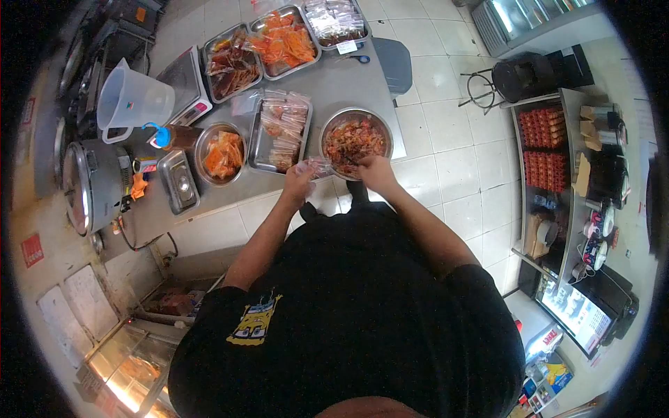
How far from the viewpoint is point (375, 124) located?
62.8cm

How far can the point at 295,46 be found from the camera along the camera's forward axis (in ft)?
1.756

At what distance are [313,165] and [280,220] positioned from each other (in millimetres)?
155

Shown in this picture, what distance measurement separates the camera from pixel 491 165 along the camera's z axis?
1479mm

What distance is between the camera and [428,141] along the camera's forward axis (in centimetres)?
144.2

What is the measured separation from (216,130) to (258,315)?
1.971 ft

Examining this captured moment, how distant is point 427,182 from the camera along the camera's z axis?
4.946ft

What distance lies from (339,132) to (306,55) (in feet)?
0.913

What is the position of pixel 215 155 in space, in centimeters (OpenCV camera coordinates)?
(-40.7, -17.1, 62.3)

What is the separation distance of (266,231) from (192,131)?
1.633 ft

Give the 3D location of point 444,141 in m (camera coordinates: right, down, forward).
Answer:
(0.821, -0.491, 1.437)

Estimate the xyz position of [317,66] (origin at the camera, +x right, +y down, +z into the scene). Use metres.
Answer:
(-0.064, -0.464, 0.604)

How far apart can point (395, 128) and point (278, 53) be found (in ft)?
1.539

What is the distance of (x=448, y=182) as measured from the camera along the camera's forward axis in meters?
1.495

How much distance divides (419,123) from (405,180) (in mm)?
447

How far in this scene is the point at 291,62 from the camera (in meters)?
0.592

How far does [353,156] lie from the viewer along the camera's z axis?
660 mm

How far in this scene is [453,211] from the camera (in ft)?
5.105
